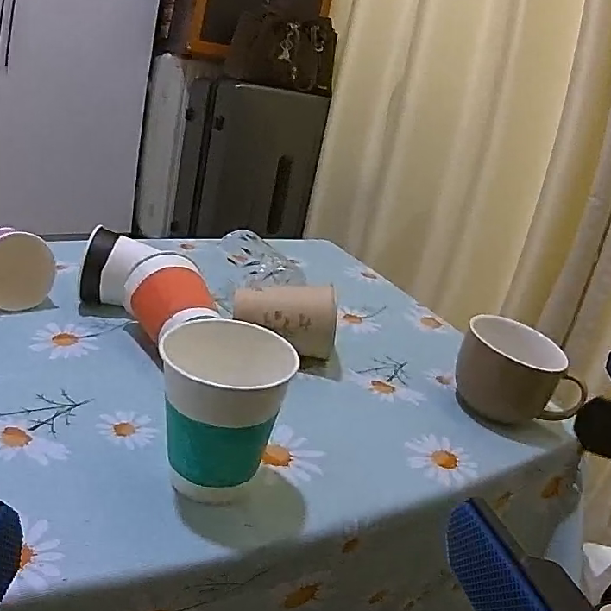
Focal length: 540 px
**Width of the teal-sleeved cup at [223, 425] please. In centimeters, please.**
6.1 centimeters

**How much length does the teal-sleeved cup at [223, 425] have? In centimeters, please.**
10.7 centimeters

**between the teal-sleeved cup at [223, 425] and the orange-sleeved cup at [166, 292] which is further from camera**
the orange-sleeved cup

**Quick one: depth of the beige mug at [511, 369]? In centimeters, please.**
39.7 centimeters

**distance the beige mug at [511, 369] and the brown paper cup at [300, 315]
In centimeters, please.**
18.3 centimeters

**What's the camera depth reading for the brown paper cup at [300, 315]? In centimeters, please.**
44.5 centimeters

